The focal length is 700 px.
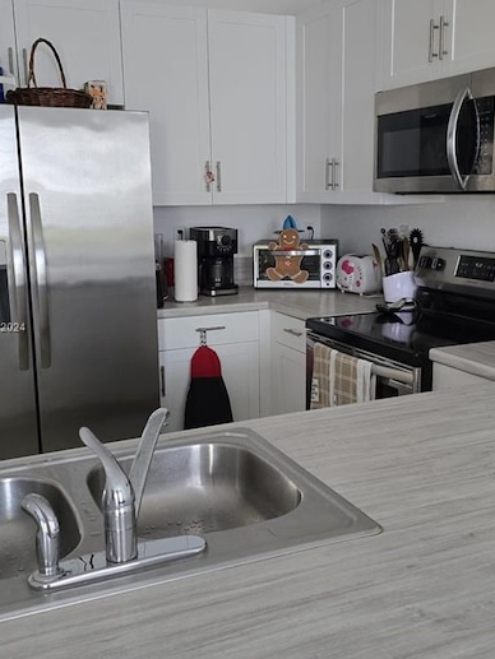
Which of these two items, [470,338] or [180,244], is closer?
[470,338]

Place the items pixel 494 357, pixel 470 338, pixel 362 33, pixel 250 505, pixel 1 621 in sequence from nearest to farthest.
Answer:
pixel 1 621 → pixel 250 505 → pixel 494 357 → pixel 470 338 → pixel 362 33

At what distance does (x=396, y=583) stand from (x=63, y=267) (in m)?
2.15

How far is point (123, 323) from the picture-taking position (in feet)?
9.43

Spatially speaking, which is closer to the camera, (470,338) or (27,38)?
(470,338)

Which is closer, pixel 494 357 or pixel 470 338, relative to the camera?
pixel 494 357

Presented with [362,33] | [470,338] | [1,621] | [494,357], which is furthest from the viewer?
[362,33]

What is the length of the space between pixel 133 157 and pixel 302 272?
110 cm

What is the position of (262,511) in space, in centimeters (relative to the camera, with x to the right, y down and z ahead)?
(3, 33, 127)

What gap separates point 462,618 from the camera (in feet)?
2.54

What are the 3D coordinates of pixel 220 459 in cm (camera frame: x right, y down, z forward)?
(-5, 25, 137)

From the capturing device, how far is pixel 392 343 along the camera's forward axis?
7.82 ft

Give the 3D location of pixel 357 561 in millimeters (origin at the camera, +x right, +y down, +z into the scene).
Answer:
(143, 299, 900)

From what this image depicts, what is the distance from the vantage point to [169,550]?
94 cm

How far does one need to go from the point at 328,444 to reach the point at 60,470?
19.3 inches

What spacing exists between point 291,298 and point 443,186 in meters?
1.06

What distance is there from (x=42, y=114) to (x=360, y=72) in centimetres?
133

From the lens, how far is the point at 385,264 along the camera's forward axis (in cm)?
333

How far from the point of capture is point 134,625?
2.56 feet

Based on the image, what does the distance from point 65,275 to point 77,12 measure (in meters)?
1.22

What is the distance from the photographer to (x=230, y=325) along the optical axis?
3.25 meters

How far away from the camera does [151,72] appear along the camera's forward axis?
324cm

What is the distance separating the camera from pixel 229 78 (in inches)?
134
